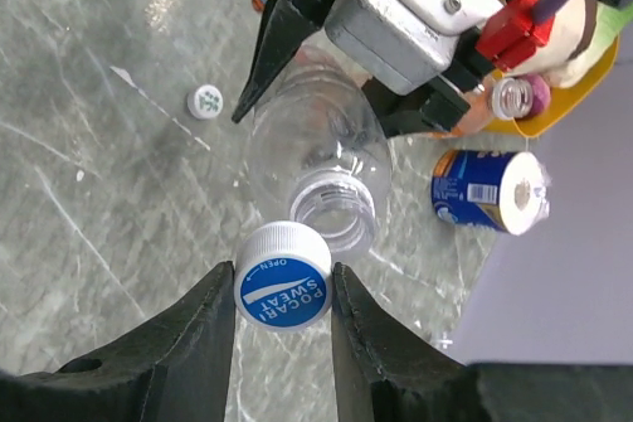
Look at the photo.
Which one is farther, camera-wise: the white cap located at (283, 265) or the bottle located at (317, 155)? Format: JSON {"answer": "bottle"}
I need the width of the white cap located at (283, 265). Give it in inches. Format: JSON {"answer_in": 1.0}
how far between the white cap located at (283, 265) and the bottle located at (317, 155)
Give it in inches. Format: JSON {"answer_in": 2.5}
